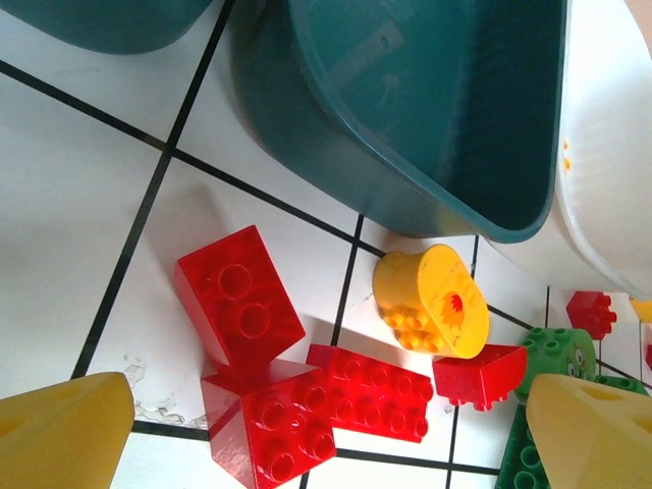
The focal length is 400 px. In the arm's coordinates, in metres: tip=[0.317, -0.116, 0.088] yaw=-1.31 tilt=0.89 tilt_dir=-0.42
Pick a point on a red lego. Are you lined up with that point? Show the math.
Red lego: pixel (377, 397)
Spot straight below the gripper: (224, 370)
Offset right in the image: about 0.071 m
Offset up in the image: about -0.016 m
Image right, in the arm's axes = (cos(yaw), sin(yaw)) = (cos(-1.31), sin(-1.31)) = (0.258, -0.966)
Image up, in the arm's axes = (-sin(yaw), cos(yaw)) = (0.966, 0.258)
Move = offset right * image right + offset up * image up = 0.071 * (0.258, -0.966) + (-0.016) * (0.966, 0.258) = (0.003, -0.073) m
Goal = tip + move = (0.317, -0.116) + (0.003, -0.073) = (0.320, -0.189) m
Length of the move = sqrt(0.003^2 + (-0.073)^2) = 0.073 m
Lined up (within 0.02 m)? 0.073 >= 0.02, so no
